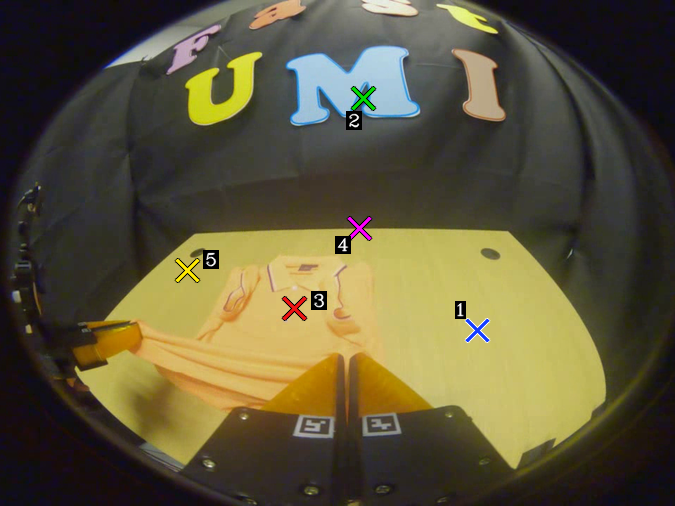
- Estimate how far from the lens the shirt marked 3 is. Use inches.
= 15
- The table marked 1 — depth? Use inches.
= 12
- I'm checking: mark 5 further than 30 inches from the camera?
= no
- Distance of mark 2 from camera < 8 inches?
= no
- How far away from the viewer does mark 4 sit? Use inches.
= 26
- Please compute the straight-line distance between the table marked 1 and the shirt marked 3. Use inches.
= 13
